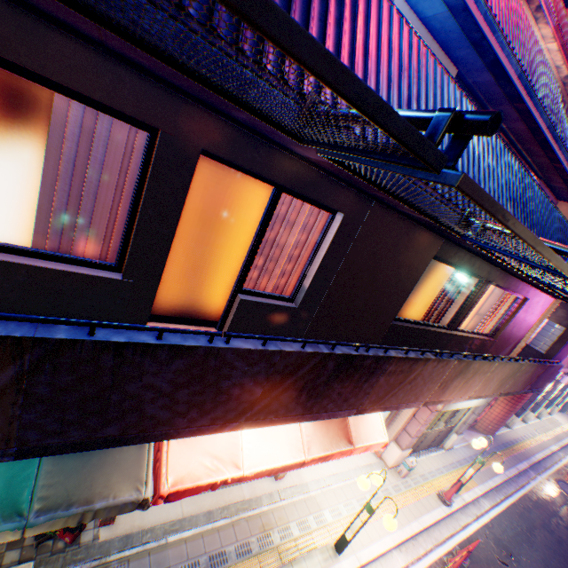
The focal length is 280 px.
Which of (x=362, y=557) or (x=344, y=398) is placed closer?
(x=344, y=398)

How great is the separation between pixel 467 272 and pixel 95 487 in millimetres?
7975

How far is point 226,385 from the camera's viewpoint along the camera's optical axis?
286 cm

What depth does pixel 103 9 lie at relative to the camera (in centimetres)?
128

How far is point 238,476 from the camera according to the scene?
441 cm

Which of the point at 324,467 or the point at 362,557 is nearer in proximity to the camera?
the point at 362,557

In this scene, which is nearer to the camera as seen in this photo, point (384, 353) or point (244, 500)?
point (384, 353)

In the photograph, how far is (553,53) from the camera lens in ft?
27.4

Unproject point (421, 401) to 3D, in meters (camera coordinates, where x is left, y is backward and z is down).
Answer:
(-2.66, -5.52, 2.29)

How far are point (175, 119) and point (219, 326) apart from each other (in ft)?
9.08

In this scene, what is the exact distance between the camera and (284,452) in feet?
16.8

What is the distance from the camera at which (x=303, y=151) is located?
2.93 meters

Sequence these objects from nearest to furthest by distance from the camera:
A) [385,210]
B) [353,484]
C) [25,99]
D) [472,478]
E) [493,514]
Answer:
[25,99], [385,210], [353,484], [493,514], [472,478]

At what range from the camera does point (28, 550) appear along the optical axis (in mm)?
4695

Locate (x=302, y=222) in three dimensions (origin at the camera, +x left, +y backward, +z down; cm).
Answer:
(-28, -435, -95)

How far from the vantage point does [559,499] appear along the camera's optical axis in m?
12.6

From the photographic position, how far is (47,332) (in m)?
1.92

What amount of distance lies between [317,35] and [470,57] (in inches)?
208

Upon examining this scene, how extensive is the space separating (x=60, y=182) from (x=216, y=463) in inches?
168

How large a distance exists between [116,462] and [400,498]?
8762 mm

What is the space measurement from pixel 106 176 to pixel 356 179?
2689mm

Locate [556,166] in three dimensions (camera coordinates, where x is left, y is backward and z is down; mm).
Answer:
(-7288, -7609, -3151)

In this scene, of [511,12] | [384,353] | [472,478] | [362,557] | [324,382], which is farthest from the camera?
[472,478]
